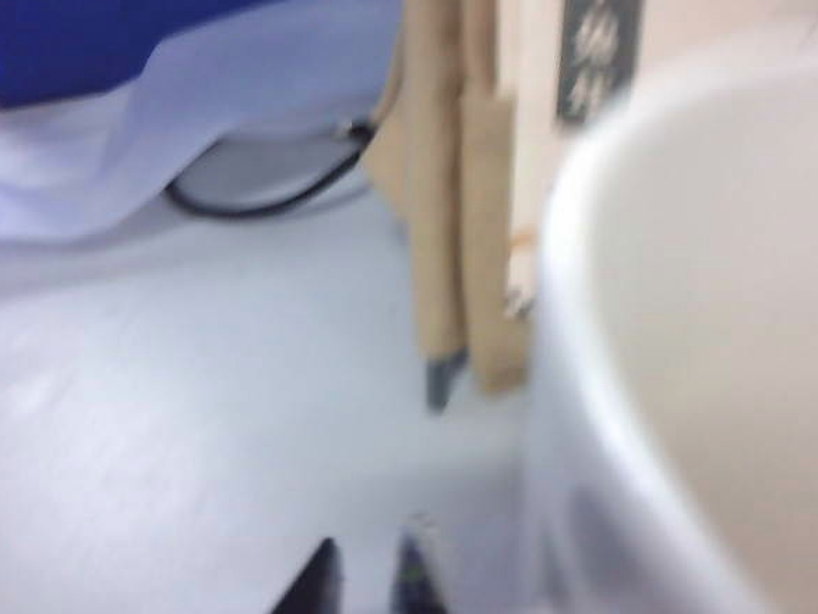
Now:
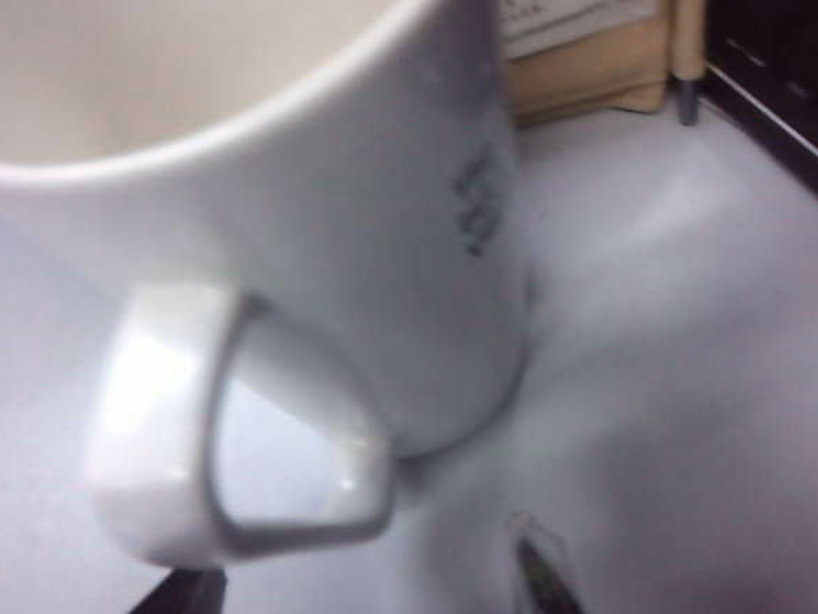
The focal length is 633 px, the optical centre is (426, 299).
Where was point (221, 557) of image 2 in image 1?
moved
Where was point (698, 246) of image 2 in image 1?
out of view
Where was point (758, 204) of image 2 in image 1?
out of view
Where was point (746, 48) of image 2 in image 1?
out of view
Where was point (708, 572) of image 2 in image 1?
out of view
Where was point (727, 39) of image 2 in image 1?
out of view
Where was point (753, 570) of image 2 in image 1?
out of view
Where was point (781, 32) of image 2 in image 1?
out of view
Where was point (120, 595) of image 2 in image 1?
out of view
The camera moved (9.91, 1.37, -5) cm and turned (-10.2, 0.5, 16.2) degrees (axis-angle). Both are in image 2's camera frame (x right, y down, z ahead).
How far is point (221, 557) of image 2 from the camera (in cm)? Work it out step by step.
Match in image 1: it moved, so can't triangulate
Depth ≈ 7.3 cm
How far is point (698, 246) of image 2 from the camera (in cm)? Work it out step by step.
Match in image 1: out of view, so can't triangulate
Depth ≈ 18.6 cm
